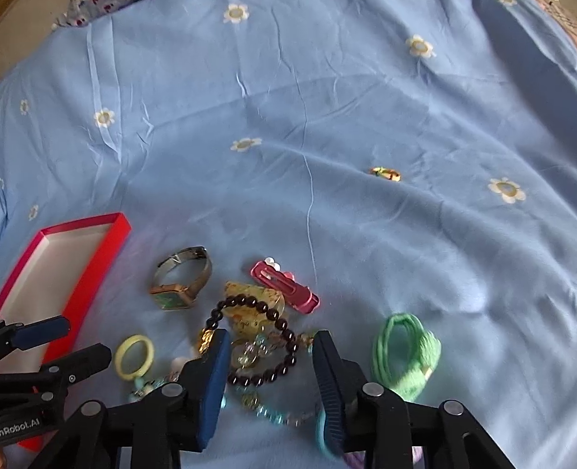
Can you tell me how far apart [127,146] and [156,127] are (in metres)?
0.072

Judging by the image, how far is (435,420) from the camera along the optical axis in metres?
0.062

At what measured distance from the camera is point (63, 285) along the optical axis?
0.257 meters

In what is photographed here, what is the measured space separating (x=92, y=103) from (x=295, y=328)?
0.585 meters

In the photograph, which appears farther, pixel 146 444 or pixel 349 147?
pixel 349 147

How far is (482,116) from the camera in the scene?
0.319 m

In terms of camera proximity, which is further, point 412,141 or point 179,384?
point 412,141

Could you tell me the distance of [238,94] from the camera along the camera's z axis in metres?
0.428

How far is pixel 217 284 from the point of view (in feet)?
0.707

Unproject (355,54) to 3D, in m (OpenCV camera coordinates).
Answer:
(0.113, -0.298, 0.379)

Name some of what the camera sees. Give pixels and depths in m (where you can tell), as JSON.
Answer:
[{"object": "pink hair clip", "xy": [284, 284], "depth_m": 0.192}, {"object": "yellow ring", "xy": [133, 355]}, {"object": "green hair tie", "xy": [406, 357]}, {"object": "dark bead bracelet", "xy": [258, 340]}, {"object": "empty red tray", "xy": [82, 281], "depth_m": 0.221}, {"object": "green-faced watch", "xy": [180, 278]}]

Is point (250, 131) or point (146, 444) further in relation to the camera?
point (250, 131)

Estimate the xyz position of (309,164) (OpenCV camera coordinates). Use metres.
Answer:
(0.023, -0.076, 0.295)

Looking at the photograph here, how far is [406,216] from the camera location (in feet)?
0.697

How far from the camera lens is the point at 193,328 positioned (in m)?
0.189

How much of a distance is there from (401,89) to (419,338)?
14.67 inches

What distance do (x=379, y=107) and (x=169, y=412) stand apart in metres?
0.413

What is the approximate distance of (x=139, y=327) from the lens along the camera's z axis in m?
0.197
